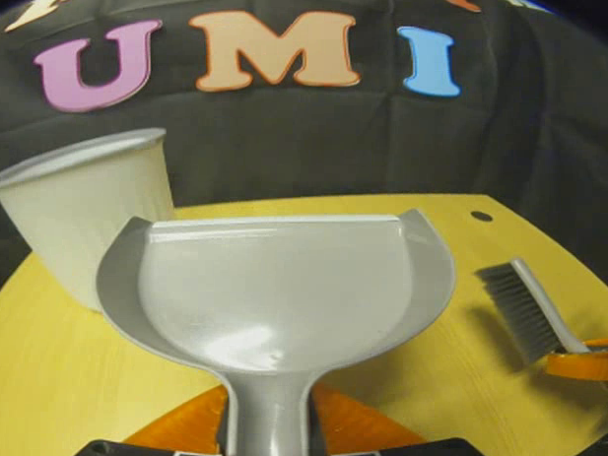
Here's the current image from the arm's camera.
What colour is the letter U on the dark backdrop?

Pinkish purple

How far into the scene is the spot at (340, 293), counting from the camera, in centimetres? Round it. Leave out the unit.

18

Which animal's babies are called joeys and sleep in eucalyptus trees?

The koala

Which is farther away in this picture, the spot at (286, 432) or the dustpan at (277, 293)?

dustpan at (277, 293)

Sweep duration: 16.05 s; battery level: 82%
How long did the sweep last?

16.05 s

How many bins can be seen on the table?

There is one bin on the table.

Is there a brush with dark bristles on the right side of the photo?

Yes, there is.

